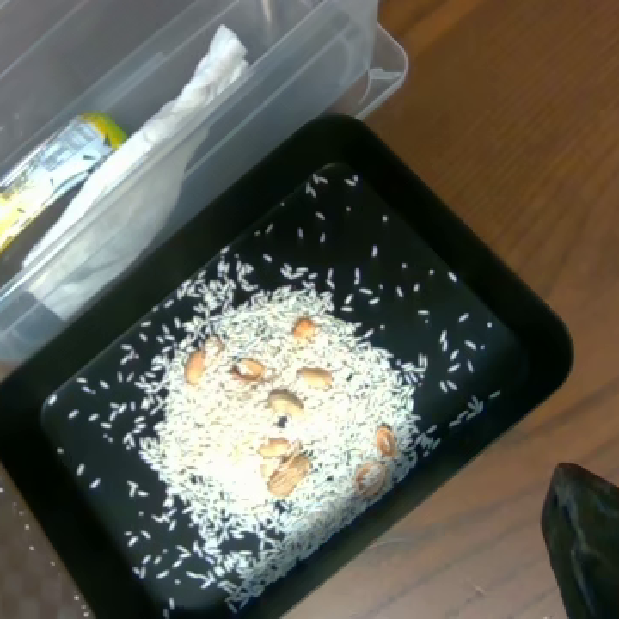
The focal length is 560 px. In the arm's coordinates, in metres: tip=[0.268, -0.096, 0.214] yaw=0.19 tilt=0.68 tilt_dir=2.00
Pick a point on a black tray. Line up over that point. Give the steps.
Black tray: at (329, 188)
Where the gripper would land: (338, 459)
Gap right in the image ≈ 0.000 m
Gap up in the image ≈ 0.159 m
Image right, in the arm's axes = (cos(yaw), sin(yaw)) = (cos(0.19), sin(0.19)) = (0.982, 0.189)
Image up, in the arm's axes = (-sin(yaw), cos(yaw)) = (-0.189, 0.982)
Move = gap right · image right + gap up · image up = 0.000 · (0.982, 0.189) + 0.159 · (-0.189, 0.982) = (-0.030, 0.156) m
Target = tip + move = (0.268, -0.096) + (-0.030, 0.156) = (0.238, 0.060) m
Length of the move = √((-0.030)² + 0.156²) = 0.159 m
Already lined up (within 0.02 m)? 0.159 ≥ 0.02, so no
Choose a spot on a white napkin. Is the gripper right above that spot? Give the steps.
White napkin: at (107, 246)
Where the gripper would land: (338, 459)
Gap right in the image ≈ -0.118 m
Gap up in the image ≈ 0.112 m
Image right, in the arm's axes = (cos(yaw), sin(yaw)) = (cos(0.19), sin(0.19)) = (0.982, 0.189)
Image up, in the arm's axes = (-sin(yaw), cos(yaw)) = (-0.189, 0.982)
Move = gap right · image right + gap up · image up = -0.118 · (0.982, 0.189) + 0.112 · (-0.189, 0.982) = (-0.137, 0.088) m
Target = tip + move = (0.268, -0.096) + (-0.137, 0.088) = (0.131, -0.008) m
Length of the move = √((-0.137)² + 0.088²) = 0.163 m
Lined up (within 0.02 m)? 0.163 ≥ 0.02, so no
